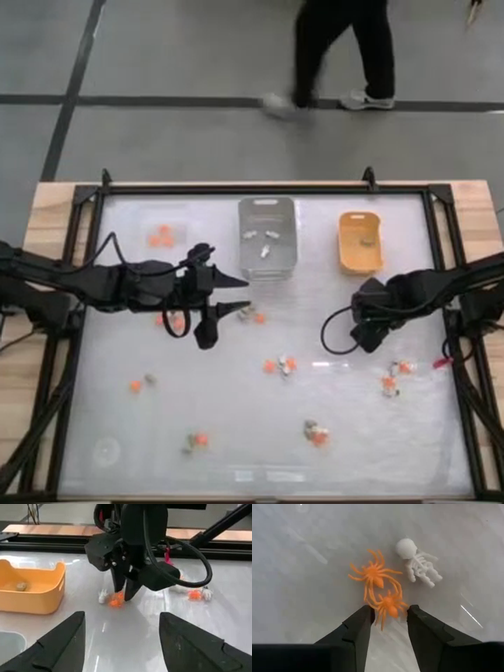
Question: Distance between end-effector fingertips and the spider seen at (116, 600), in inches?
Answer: Approximately 14 inches.

